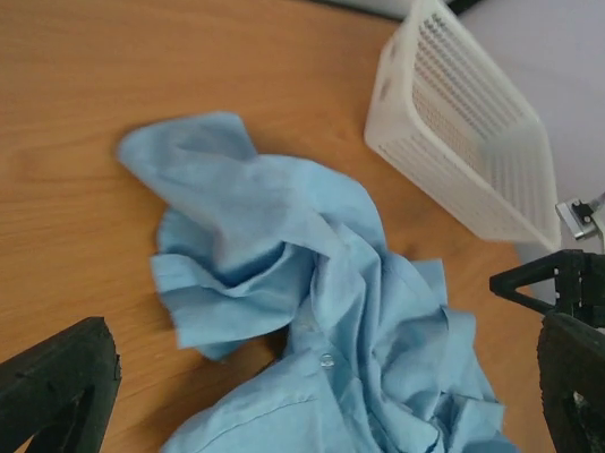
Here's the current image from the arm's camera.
Query: The shirt at column 333, row 306 within 40 cm of the fingers' ends? Answer yes or no.
Result: Yes.
